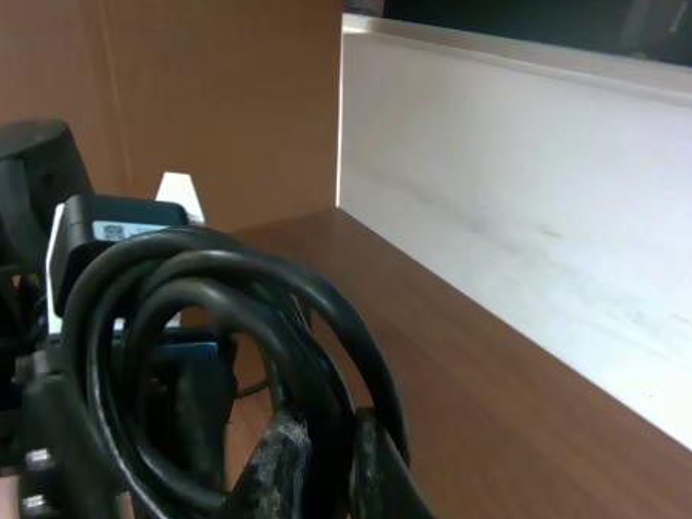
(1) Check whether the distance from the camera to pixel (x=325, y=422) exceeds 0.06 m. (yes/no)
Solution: Yes.
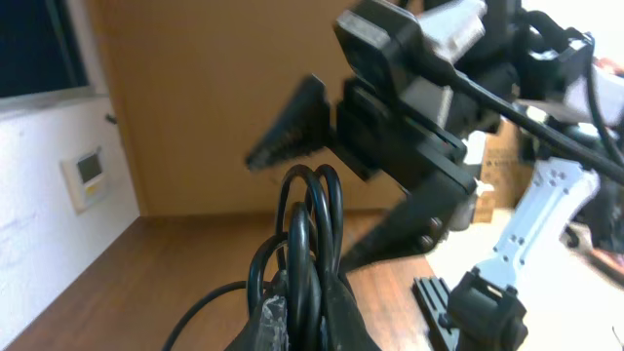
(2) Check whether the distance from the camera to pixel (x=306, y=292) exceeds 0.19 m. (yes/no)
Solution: No.
